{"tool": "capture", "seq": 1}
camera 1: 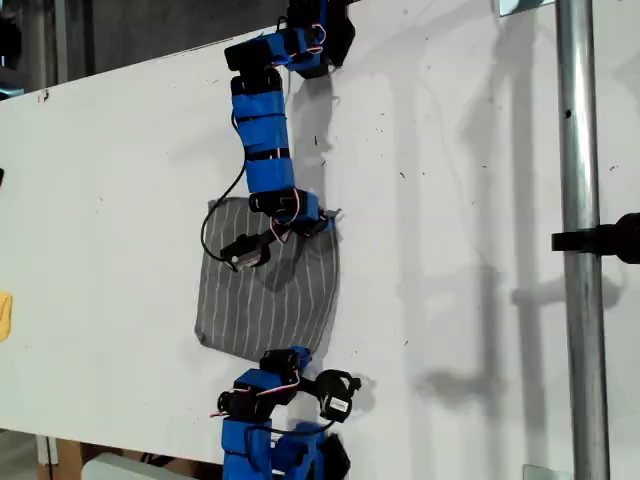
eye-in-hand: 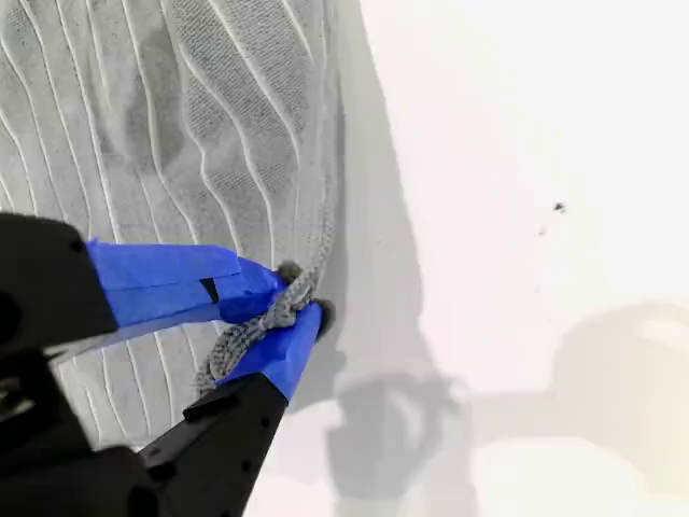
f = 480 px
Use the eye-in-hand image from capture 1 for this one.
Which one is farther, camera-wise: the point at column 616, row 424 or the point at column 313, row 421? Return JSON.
{"answer": "point at column 313, row 421"}

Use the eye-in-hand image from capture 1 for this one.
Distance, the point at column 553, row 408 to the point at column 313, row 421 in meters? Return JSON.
{"answer_m": 0.092}

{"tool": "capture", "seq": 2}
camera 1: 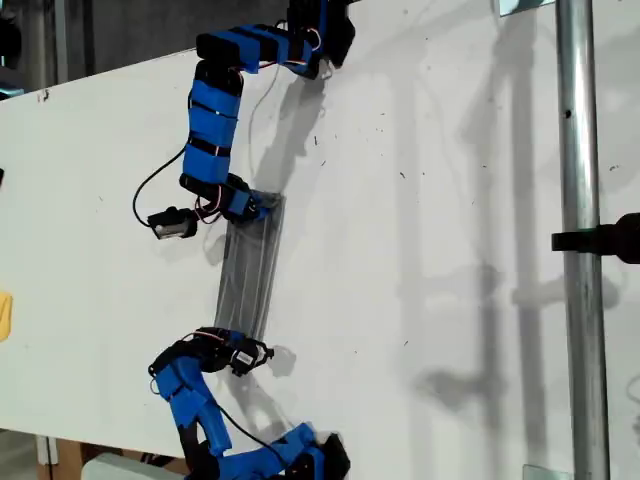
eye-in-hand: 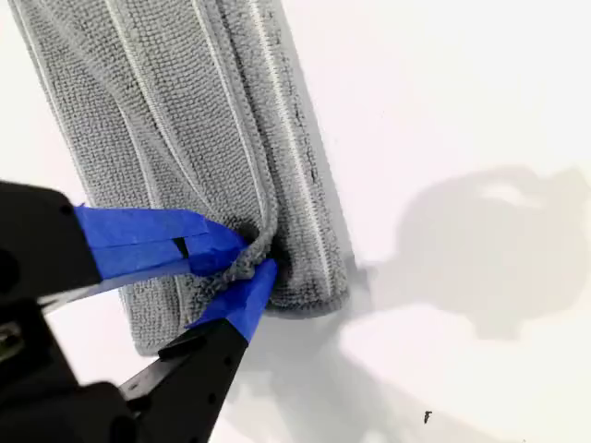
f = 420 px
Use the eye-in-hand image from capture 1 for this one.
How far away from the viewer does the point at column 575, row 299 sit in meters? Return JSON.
{"answer_m": 0.155}

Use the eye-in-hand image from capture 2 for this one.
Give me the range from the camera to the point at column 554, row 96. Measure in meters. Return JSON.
{"answer_m": 0.122}

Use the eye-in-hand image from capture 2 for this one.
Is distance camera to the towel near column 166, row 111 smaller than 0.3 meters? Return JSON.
{"answer": true}

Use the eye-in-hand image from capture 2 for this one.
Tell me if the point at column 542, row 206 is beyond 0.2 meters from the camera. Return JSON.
{"answer": false}

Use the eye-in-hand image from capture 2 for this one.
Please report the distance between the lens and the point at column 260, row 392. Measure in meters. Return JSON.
{"answer_m": 0.168}

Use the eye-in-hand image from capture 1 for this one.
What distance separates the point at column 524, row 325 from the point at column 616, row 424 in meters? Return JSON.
{"answer_m": 0.041}

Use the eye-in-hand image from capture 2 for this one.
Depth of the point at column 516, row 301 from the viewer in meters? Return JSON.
{"answer_m": 0.133}

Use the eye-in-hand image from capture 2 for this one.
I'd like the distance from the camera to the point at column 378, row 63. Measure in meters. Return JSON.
{"answer_m": 0.135}

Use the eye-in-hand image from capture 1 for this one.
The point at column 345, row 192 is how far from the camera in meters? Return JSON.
{"answer_m": 0.178}

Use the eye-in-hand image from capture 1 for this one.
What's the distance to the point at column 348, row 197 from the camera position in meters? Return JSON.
{"answer_m": 0.178}

